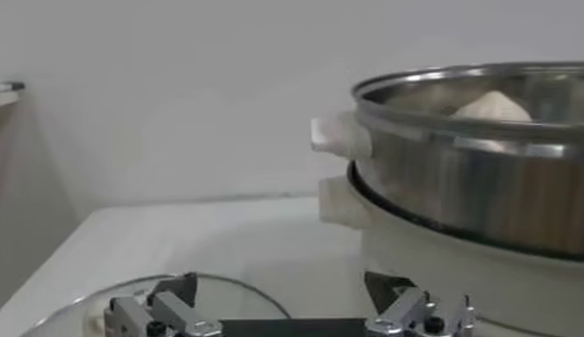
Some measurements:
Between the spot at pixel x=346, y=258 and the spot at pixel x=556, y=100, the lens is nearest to the spot at pixel x=556, y=100.
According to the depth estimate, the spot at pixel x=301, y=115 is 0.681 m from the camera.
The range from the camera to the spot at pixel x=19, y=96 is 0.650 m.
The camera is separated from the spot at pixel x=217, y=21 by 0.630 m.
